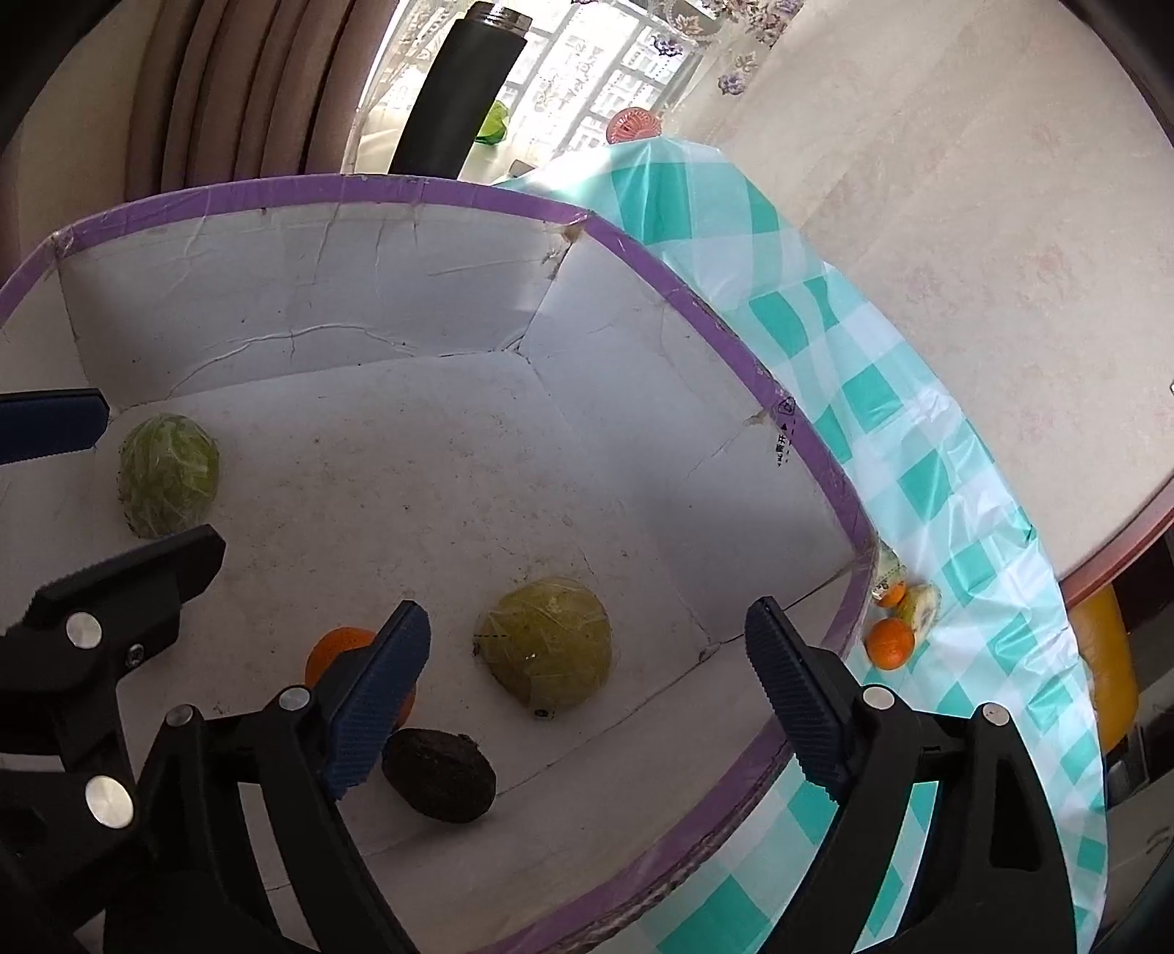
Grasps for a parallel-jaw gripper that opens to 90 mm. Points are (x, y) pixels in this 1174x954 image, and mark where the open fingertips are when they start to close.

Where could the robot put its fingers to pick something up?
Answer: [[466, 689], [616, 612]]

